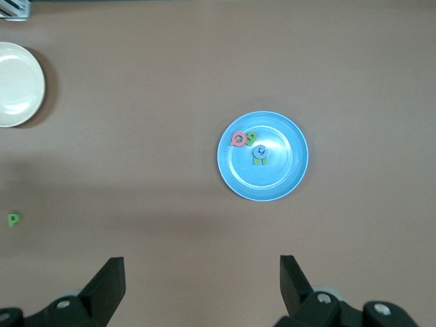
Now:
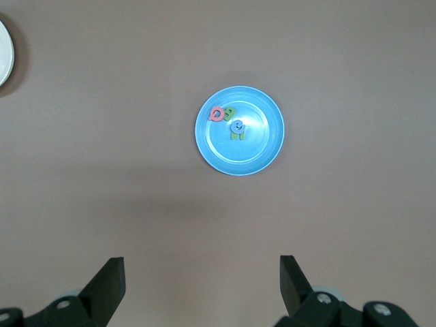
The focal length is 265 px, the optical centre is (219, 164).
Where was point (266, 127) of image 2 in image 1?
[288, 151]
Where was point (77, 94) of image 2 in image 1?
[101, 122]
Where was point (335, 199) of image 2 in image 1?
[364, 224]
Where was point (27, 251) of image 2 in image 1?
[49, 279]
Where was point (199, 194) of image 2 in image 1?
[221, 220]
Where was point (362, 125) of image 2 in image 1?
[389, 147]
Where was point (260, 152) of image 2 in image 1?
[284, 176]
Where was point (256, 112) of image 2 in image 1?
[278, 137]
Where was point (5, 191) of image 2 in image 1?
[31, 217]
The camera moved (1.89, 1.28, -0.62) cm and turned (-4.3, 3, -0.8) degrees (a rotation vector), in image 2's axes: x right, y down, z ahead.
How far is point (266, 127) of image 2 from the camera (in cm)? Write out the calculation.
In image 1: (288, 151)
Lens distortion: small
With the camera's turn undone = (288, 151) rotated by (4.3, -3, 0.8) degrees = (274, 132)
Shift in x = 274 - 266 = 8 px, too small to triangulate
Depth by eye ~ 59.4 cm
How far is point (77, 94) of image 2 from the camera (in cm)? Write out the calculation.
In image 1: (101, 122)
Lens distortion: small
With the camera's turn undone = (101, 122) rotated by (4.3, -3, 0.8) degrees = (83, 98)
Shift in x = 83 - 77 = 6 px, too small to triangulate
Depth by eye ~ 61.0 cm
